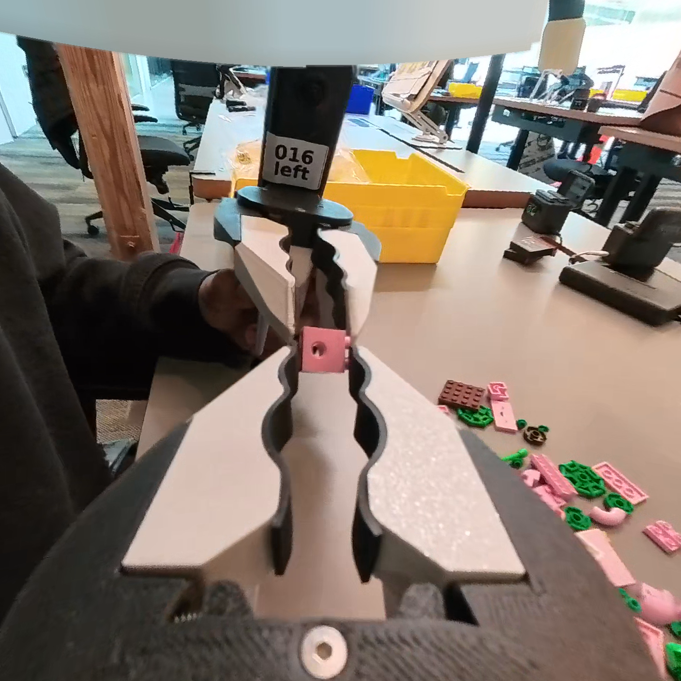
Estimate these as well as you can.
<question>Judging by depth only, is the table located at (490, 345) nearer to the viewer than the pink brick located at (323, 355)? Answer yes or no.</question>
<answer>no</answer>
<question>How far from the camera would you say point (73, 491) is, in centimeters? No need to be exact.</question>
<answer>21cm</answer>
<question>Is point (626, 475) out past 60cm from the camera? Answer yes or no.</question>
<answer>no</answer>
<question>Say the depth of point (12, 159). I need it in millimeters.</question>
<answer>3409mm</answer>
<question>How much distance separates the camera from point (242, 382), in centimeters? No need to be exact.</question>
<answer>11cm</answer>
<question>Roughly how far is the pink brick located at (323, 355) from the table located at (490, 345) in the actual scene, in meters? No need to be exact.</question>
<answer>0.30m</answer>
